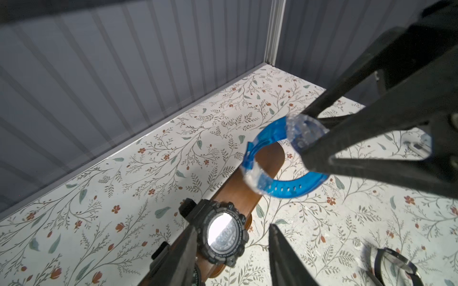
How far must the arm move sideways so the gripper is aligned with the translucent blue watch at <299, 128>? For the translucent blue watch at <299, 128>: 0.050 m right.
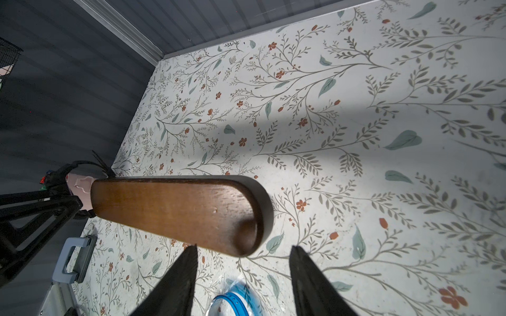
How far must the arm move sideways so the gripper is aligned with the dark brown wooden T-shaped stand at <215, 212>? For the dark brown wooden T-shaped stand at <215, 212>: 0.020 m left.
